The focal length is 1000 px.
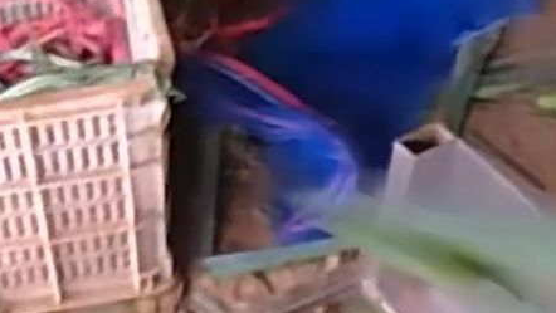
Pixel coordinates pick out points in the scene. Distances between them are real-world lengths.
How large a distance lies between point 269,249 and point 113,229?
0.585ft

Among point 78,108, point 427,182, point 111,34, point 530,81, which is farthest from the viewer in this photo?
point 530,81

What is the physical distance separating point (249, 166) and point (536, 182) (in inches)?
12.31

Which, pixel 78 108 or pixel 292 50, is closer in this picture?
pixel 78 108

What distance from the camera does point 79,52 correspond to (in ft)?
3.549

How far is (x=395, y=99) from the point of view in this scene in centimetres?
130.4

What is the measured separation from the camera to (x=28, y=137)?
835 mm

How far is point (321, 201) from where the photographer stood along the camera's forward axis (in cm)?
103.6

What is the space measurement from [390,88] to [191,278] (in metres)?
0.416

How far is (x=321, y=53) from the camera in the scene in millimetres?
1317

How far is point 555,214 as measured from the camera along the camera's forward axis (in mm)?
1117

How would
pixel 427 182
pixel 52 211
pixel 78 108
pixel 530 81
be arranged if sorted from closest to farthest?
pixel 427 182, pixel 78 108, pixel 52 211, pixel 530 81

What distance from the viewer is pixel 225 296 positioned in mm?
1039

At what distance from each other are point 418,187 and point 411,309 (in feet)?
0.384

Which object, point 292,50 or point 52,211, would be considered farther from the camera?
point 292,50

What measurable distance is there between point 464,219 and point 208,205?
383 mm

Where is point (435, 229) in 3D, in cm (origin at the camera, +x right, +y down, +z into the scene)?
(11.2, 5.2, 74.6)

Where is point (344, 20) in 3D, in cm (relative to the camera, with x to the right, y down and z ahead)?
(8.6, -17.9, 133.4)

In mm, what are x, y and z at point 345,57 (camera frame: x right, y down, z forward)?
(86, -130, 1318)

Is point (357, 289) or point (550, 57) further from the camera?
point (550, 57)

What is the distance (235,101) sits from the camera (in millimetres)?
1074

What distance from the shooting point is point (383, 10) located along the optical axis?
4.397 ft

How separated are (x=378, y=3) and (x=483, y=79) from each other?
0.593ft
